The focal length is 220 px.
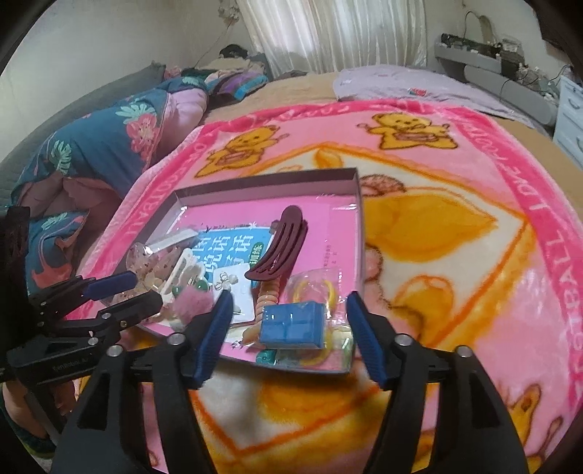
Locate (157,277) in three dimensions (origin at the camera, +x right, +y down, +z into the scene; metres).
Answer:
(-0.151, 0.043, 0.222)

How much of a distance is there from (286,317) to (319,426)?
88 mm

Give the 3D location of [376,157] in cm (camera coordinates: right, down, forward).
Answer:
(14.2, -13.3, 32.7)

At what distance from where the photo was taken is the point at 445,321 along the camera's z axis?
0.469ft

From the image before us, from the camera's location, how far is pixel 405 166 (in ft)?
0.969

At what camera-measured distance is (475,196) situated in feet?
0.714

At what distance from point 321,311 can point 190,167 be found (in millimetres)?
499

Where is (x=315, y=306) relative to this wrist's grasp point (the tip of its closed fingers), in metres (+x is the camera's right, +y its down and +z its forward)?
(0.016, 0.007, 0.011)

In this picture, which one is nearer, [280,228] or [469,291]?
[469,291]

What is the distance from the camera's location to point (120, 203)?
0.509 meters

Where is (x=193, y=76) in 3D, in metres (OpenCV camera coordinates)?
(-0.874, -1.487, 1.491)

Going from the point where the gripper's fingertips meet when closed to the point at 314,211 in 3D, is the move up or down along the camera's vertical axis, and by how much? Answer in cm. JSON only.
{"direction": "up", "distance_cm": 7.1}

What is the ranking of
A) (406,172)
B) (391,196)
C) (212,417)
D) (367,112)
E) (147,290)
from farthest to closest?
(367,112)
(406,172)
(391,196)
(147,290)
(212,417)

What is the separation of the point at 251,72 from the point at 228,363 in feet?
5.388

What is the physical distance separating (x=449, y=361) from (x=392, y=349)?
2.7cm

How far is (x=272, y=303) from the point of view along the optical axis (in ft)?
0.597

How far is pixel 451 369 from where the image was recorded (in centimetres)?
5.7

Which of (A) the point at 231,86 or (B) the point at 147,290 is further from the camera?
(A) the point at 231,86

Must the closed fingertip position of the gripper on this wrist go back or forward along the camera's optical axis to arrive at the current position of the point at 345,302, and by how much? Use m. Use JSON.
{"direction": "forward", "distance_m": 0.048}

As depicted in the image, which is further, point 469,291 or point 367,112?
point 367,112

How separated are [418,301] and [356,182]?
0.154m

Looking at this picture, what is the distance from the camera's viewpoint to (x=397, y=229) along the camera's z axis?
0.734 ft

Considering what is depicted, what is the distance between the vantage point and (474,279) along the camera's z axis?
15.5cm

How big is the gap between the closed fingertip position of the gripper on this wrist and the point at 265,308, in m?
0.034

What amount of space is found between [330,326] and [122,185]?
1.875 feet

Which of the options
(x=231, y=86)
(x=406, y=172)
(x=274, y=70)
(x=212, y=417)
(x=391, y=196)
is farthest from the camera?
(x=274, y=70)

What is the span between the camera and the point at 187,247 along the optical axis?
0.275m
